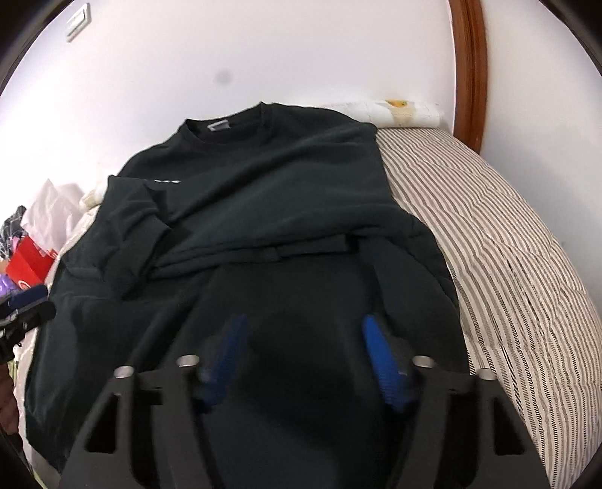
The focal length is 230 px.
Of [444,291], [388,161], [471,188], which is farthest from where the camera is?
[388,161]

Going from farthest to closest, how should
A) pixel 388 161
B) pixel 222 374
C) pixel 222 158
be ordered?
pixel 222 158
pixel 388 161
pixel 222 374

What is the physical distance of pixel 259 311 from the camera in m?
0.146

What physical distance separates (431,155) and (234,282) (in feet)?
1.062

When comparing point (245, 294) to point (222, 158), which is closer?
point (245, 294)

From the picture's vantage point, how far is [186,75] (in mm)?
315

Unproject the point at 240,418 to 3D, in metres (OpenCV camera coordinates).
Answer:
(-0.031, 0.081, 0.089)

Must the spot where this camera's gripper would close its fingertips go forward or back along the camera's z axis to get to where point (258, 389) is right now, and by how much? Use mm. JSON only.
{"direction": "back", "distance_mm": 25}

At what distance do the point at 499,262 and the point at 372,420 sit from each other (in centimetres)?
17.2

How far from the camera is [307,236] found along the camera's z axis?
0.176m

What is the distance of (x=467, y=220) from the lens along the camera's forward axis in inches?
7.62

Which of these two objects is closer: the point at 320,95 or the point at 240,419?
the point at 240,419

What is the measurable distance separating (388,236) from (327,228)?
0.047 meters

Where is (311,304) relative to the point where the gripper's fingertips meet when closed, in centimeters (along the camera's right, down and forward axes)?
(0.3, -0.3, 1.8)

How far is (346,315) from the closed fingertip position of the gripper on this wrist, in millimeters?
26

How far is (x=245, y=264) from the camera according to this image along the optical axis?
0.590 ft

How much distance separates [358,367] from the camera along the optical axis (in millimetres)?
111

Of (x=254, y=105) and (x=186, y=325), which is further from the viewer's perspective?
(x=254, y=105)

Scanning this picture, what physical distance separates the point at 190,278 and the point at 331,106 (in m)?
0.382

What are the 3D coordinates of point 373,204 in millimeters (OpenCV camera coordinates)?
(54, -38, 174)

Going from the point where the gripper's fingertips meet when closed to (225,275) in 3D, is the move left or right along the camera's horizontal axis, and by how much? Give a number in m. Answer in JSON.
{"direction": "left", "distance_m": 0.062}

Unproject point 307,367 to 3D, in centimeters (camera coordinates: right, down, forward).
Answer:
(0.2, 6.3, 11.5)

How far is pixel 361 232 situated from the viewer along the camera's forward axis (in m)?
0.174

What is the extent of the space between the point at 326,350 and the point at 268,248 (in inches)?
3.62

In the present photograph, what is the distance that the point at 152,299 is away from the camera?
0.169 meters

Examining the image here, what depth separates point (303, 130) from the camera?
13.67 inches

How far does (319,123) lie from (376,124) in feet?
0.376
